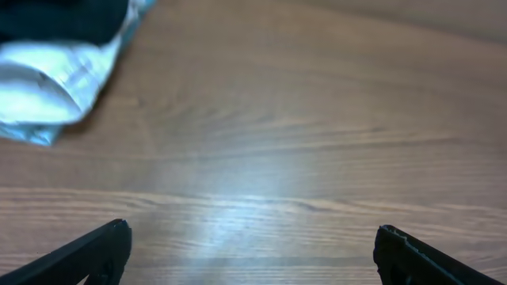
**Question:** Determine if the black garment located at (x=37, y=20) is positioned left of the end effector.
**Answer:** Yes

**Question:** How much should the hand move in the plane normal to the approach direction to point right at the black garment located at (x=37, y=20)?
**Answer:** Left 8.1 in and up 2.8 in

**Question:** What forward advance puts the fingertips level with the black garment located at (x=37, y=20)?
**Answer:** ~7.8 in

